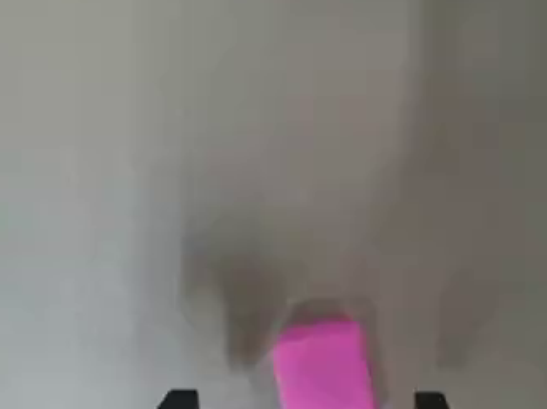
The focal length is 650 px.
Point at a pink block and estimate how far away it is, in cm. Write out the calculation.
Position in the image: (319, 358)
Endpoints: (280, 396), (370, 380)
Apparent size = sqrt((370 - 280)**2 + (396 - 380)**2) = 91 px
True size ~ 2.4 cm
Depth = focal length * true size / apparent size = 650 * 2.4 / 91 = 17.1 cm
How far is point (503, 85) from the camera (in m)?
0.163
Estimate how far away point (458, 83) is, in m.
0.164
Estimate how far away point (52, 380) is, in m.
0.182
